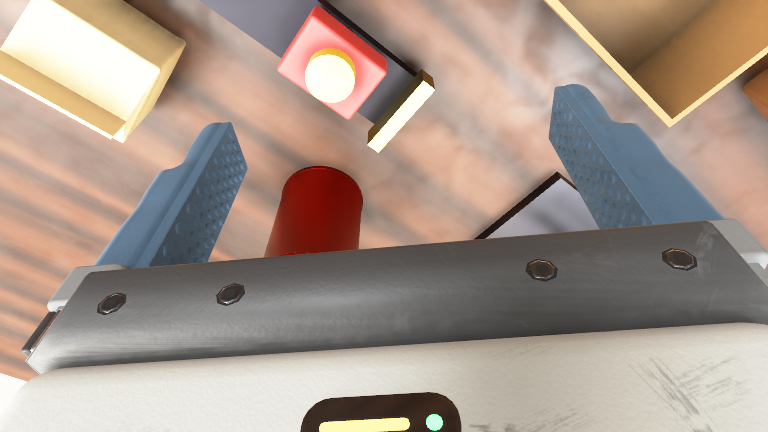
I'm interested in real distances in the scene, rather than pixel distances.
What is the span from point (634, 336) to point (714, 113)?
0.913 feet

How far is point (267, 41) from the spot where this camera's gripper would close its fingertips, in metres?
0.115

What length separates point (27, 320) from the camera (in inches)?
15.64

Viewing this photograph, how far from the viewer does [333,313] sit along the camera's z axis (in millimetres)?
69

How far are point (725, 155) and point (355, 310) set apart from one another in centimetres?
31.7

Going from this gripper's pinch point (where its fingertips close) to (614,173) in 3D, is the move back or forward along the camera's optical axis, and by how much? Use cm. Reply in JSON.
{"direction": "back", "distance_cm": 5.0}

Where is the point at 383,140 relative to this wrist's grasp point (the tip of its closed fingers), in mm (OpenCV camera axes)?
(-3, -12, 93)

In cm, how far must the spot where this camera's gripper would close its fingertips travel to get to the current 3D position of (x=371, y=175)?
13.9

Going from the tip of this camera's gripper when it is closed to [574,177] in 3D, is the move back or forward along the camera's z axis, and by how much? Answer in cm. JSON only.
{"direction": "back", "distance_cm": 2.4}

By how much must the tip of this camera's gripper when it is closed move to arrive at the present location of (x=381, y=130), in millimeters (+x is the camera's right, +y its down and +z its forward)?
(-4, -16, 89)

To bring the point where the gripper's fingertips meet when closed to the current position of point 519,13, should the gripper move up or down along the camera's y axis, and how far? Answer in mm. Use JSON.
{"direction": "up", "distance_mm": 75}

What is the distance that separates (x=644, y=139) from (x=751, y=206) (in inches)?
10.70

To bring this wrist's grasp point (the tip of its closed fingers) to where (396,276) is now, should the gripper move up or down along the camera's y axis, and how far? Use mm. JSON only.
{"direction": "down", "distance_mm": 41}

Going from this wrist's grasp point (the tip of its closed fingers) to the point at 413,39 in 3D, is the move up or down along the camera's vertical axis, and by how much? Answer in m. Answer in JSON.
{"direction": "up", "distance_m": 0.065}

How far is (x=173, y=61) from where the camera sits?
9.28 inches

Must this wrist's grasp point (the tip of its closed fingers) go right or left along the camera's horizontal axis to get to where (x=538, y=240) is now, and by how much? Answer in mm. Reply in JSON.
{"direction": "right", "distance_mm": 23}

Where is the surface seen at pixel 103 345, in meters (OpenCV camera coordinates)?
(-0.043, 0.020, 0.070)

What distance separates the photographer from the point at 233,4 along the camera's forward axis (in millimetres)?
224

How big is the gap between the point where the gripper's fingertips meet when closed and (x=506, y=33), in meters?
0.122

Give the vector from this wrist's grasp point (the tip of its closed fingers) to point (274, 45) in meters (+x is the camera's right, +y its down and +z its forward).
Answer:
(-0.060, -0.058, 0.076)
